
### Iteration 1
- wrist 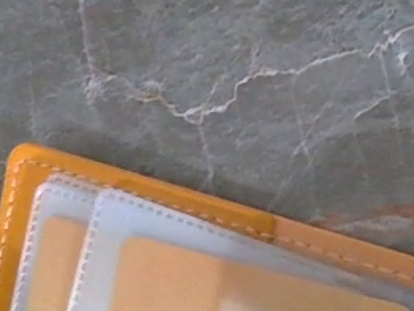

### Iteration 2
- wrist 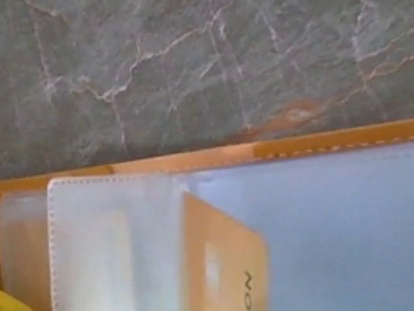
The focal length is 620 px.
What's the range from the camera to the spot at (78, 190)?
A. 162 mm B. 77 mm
A
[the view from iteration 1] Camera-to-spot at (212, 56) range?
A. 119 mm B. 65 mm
A
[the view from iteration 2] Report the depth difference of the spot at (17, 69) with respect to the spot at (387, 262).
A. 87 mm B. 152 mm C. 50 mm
A
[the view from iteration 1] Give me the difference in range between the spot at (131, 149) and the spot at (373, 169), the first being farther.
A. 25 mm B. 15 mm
A
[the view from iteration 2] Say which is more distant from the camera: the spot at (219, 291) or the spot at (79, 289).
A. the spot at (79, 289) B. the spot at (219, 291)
A
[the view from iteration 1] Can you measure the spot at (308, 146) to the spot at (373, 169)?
12 mm.
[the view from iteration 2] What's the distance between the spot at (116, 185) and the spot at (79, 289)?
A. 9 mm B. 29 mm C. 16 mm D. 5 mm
B
